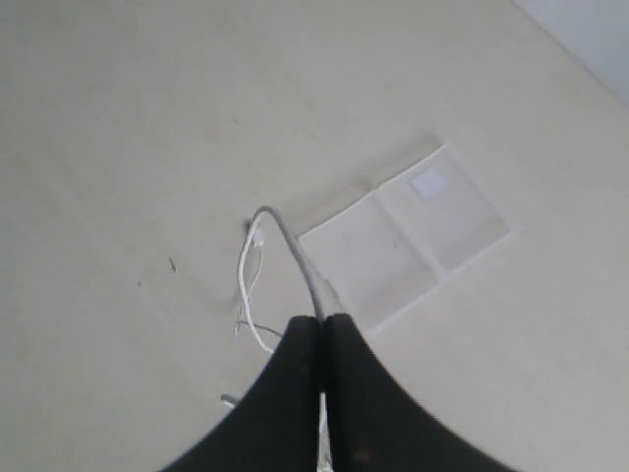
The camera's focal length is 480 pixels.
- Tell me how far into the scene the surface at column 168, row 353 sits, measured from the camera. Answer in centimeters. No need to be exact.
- 42 cm
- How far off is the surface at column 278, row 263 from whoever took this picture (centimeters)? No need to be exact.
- 45 cm
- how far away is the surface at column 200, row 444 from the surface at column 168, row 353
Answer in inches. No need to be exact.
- 15 in
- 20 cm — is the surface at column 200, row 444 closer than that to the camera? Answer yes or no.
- yes
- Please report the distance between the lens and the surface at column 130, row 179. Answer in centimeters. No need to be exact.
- 46 cm
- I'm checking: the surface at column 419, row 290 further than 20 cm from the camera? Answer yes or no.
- yes
